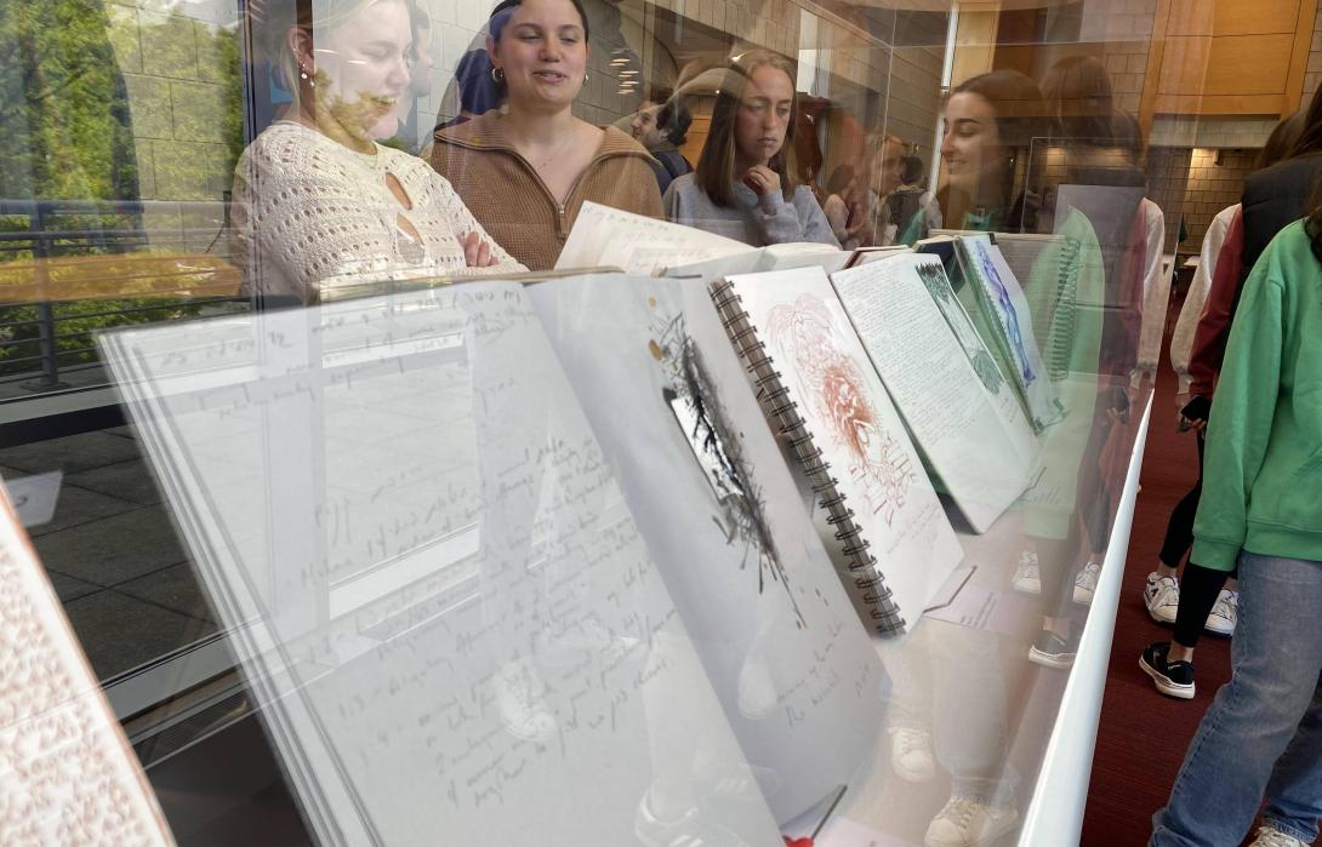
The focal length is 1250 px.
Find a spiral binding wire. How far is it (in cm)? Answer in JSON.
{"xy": [809, 462], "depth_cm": 83.2}
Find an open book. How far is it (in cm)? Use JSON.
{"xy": [496, 573], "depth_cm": 50.8}
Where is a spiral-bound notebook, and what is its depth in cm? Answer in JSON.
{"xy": [841, 440], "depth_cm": 87.6}
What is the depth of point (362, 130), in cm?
55.3
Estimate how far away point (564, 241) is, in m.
0.712
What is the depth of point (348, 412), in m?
0.472
